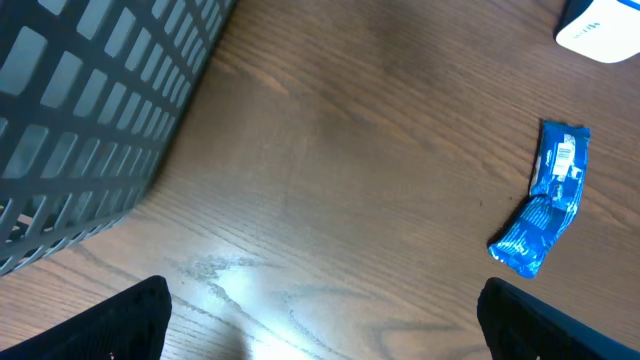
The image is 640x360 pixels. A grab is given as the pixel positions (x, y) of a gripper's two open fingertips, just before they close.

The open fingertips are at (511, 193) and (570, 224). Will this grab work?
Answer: Yes

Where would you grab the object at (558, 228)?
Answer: [[504, 202], [566, 234]]

